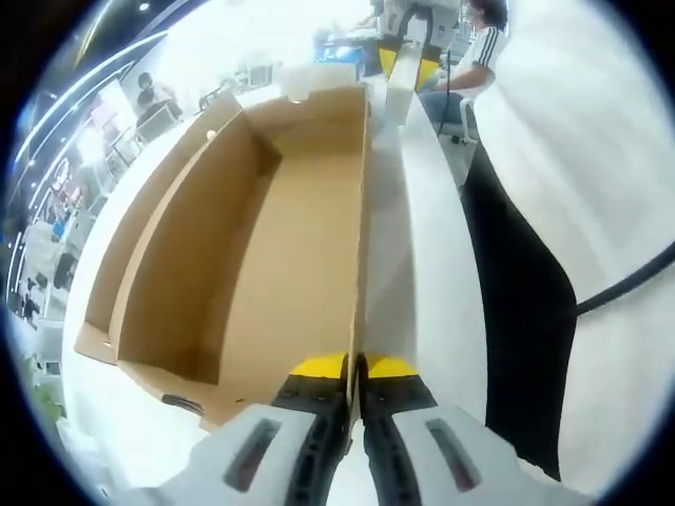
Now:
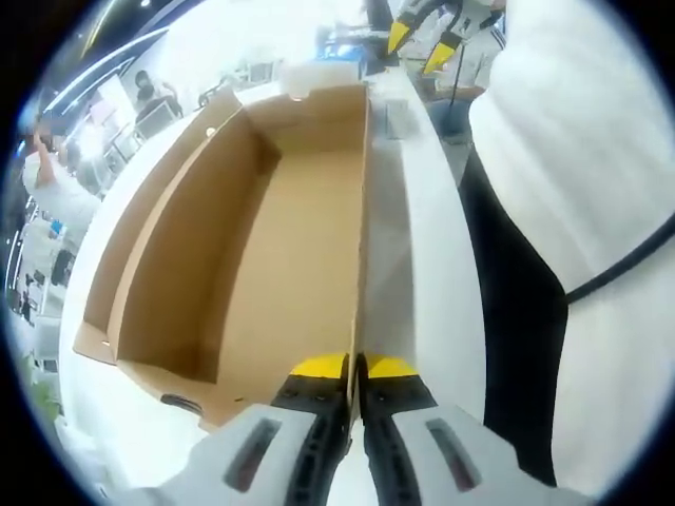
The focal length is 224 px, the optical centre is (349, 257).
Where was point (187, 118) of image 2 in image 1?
[187, 121]
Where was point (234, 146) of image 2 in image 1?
[234, 148]
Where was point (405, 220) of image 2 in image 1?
[405, 221]
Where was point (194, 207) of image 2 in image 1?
[194, 209]
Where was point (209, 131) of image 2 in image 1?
[209, 133]
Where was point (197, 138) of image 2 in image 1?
[197, 141]
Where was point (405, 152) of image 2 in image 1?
[405, 152]
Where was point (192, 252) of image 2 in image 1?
[193, 254]
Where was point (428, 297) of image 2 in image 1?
[429, 298]
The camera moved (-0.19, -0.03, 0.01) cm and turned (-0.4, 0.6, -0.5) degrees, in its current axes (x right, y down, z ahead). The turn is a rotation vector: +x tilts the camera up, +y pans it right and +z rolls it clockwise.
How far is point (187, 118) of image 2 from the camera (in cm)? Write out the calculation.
Match in image 1: (187, 121)
Lens distortion: too large to triangulate
Depth ≈ 55.5 cm
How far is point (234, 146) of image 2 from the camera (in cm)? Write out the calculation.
Match in image 1: (234, 148)
Lens distortion: too large to triangulate
Depth ≈ 20.4 cm
